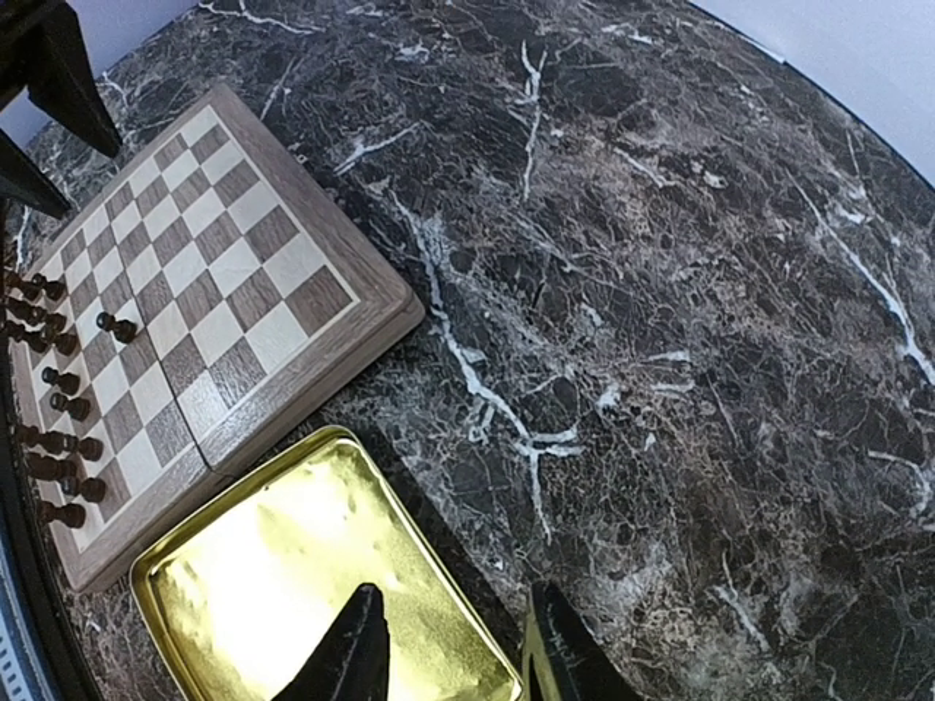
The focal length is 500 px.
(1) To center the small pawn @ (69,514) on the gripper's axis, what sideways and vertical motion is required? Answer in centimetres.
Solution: left by 23.7 centimetres; down by 10.4 centimetres
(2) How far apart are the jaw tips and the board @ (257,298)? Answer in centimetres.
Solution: 22.1 centimetres
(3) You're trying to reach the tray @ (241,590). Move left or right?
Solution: left
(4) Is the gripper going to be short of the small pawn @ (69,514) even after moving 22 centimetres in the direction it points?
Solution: no
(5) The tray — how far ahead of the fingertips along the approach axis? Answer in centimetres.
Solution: 9.4 centimetres
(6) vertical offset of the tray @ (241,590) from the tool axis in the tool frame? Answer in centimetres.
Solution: down by 13.3 centimetres
